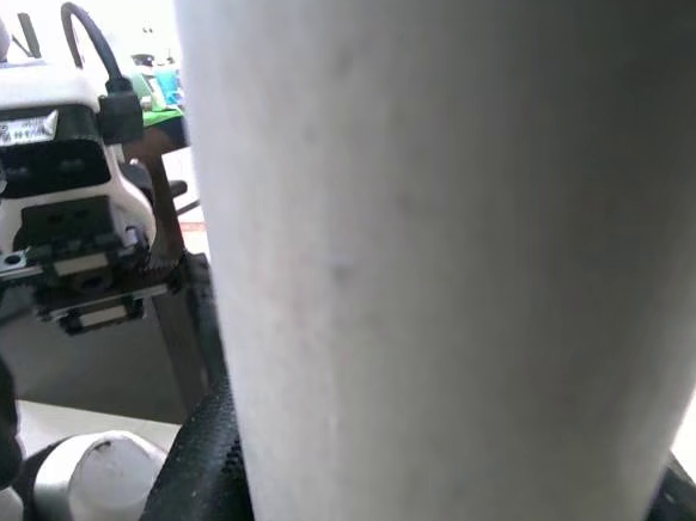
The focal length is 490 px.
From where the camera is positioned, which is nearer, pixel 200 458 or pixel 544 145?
pixel 544 145

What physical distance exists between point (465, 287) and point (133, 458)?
331mm

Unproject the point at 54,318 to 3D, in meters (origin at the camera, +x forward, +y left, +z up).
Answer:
(0.190, 0.115, -0.023)

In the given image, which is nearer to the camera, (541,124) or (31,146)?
(541,124)

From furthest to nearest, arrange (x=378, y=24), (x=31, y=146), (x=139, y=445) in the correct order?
1. (x=139, y=445)
2. (x=31, y=146)
3. (x=378, y=24)

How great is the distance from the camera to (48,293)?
0.615 feet

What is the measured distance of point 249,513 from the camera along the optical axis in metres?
0.062

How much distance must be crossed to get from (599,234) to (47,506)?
1.121ft

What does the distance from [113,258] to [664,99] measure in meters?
0.194

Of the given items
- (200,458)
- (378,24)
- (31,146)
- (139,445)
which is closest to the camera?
(378,24)

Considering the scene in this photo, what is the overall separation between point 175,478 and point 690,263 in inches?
2.51

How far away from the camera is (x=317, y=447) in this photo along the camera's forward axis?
0.056 metres

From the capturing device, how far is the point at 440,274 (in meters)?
0.046

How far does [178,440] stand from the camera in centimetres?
6.7

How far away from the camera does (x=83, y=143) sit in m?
0.163

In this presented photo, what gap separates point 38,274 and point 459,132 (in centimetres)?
18.9

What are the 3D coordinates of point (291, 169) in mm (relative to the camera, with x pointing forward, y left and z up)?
(45, 5, 8)

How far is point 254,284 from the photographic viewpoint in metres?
0.053

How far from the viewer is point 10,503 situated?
258 millimetres

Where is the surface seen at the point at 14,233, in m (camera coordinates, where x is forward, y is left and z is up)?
(0.178, 0.122, 0.010)

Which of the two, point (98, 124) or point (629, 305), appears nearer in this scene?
point (629, 305)

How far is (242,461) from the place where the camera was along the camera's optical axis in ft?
0.209
